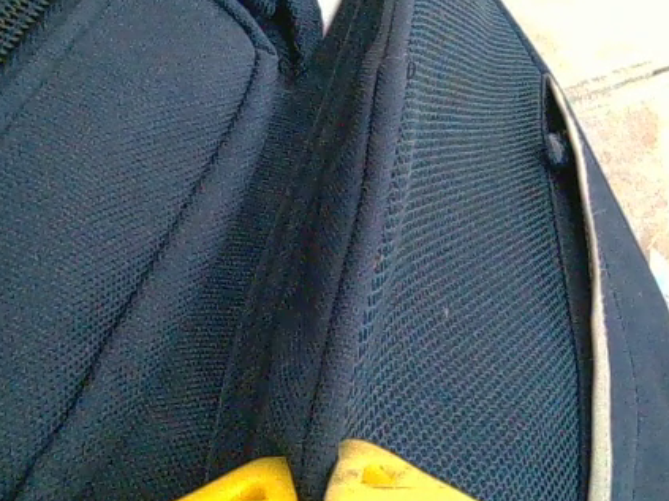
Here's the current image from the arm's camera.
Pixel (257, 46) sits 15 cm from the camera.
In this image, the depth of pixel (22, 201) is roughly 10 cm.
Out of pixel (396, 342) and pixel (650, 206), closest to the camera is pixel (396, 342).
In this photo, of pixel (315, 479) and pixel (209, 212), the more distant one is pixel (209, 212).
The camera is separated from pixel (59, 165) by 11 cm.
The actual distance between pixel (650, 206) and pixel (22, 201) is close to 63 cm.
